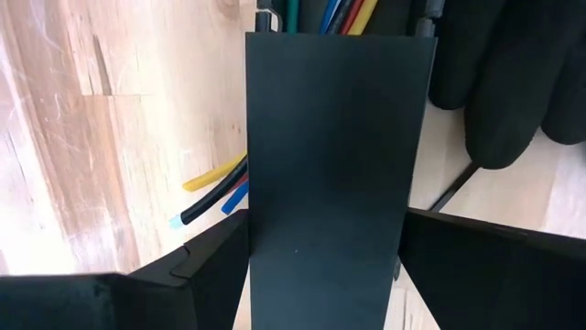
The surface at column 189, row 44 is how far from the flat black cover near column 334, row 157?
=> Going straight from the flat black cover near column 334, row 157 to the surface at column 189, row 44 covers 9.2 centimetres.
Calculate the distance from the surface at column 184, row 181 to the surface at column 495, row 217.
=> The 3D distance between the surface at column 184, row 181 and the surface at column 495, row 217 comes to 15.0 centimetres.
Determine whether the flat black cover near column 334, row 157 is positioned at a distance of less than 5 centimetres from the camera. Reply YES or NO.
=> NO
